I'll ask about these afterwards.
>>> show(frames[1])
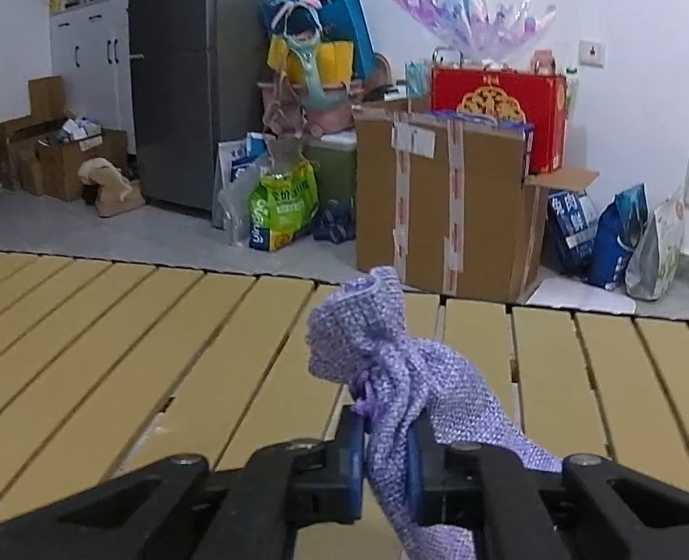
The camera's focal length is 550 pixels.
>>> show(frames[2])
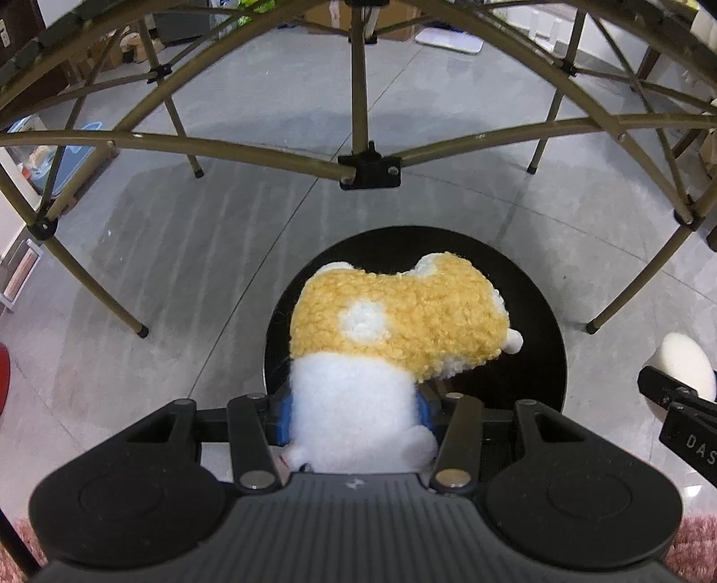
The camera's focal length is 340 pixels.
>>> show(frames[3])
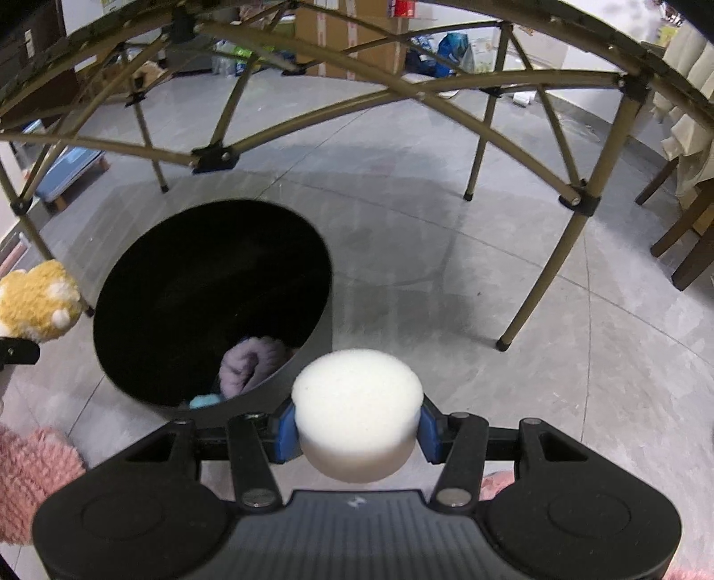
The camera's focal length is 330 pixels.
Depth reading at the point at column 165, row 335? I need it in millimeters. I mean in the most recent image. 344
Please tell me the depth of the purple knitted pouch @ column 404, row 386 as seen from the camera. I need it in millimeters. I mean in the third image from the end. 131
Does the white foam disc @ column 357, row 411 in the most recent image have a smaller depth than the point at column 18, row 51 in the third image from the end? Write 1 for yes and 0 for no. 1
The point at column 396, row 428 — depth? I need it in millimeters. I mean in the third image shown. 110
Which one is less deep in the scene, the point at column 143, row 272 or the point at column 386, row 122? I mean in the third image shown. point at column 143, row 272
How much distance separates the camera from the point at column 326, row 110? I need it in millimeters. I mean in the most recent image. 253
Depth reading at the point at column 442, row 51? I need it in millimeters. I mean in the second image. 1135
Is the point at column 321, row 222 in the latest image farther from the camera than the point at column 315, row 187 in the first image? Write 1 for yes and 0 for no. 0
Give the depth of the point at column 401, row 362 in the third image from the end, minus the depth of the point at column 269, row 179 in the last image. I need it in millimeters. -649
